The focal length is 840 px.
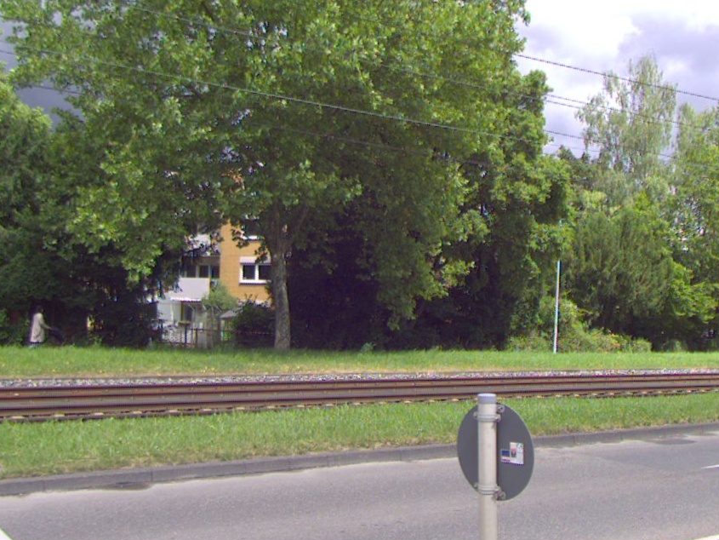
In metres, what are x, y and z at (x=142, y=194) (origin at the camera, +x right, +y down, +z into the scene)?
(-6.02, -1.97, 23.19)

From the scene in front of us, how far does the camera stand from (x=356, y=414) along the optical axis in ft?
34.5

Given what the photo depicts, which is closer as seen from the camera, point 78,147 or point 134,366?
point 134,366

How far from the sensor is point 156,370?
1907 cm

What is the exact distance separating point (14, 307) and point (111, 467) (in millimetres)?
30130

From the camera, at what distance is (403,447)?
9.54m

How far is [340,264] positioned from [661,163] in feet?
97.4

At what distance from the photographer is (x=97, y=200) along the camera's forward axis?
23785 millimetres

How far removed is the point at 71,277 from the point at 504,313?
2229 centimetres

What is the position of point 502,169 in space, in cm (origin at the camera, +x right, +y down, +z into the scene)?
(577, -386, 3484)

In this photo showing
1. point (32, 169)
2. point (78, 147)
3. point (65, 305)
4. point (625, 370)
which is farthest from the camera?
point (65, 305)

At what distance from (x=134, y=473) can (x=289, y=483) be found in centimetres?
143

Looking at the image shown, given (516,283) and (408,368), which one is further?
(516,283)

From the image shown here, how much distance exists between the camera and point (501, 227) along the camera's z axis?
35.9m

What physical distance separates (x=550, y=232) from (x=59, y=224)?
20.3 meters

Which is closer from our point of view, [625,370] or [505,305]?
[625,370]

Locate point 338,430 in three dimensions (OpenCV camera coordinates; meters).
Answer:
(-0.25, 1.77, 9.46)

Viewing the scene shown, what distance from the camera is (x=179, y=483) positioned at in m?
7.44

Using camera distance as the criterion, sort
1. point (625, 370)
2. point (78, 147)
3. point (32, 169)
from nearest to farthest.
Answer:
point (625, 370)
point (78, 147)
point (32, 169)

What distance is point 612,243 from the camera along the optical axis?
49.3m

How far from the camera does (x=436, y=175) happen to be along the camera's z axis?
96.6ft

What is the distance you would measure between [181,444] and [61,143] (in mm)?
23495

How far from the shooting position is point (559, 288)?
2035 inches
